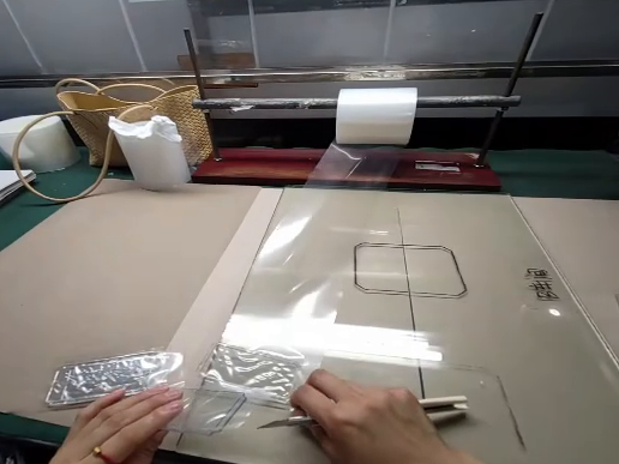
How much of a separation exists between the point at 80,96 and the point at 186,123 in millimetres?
226

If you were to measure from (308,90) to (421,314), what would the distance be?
53.8 centimetres

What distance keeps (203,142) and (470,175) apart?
1.524 ft

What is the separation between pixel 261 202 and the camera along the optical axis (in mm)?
592

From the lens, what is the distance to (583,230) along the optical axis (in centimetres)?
54.5

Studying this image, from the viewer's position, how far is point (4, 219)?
0.57 metres

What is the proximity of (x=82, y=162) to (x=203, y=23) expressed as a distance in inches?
16.71

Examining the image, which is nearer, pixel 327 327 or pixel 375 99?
pixel 327 327

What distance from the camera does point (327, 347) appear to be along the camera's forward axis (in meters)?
0.36

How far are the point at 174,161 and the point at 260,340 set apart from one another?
0.45 metres

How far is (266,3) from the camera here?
22.81 inches

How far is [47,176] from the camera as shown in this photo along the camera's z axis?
0.71m

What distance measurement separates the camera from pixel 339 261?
472 mm

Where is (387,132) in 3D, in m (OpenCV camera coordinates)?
(0.115, -0.199, 0.583)

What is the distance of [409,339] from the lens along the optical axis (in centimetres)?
37.6

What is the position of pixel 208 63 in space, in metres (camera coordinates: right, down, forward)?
(-0.185, -0.408, 0.672)

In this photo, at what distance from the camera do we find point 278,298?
0.41 m

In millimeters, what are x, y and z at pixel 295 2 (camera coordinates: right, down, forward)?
(-24, -468, 578)

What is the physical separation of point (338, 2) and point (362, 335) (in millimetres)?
627
